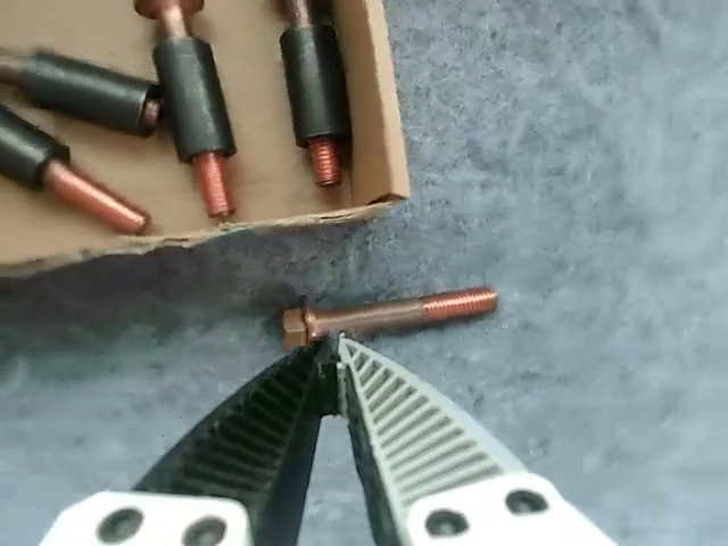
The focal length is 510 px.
The depth of the surface at (x=479, y=504) is 7 cm.
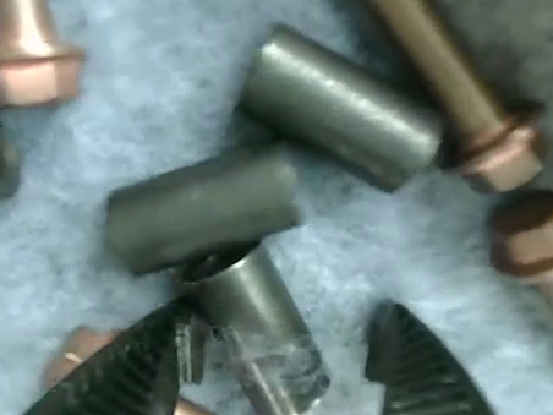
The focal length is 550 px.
The depth of the surface at (x=414, y=12) is 10 cm.
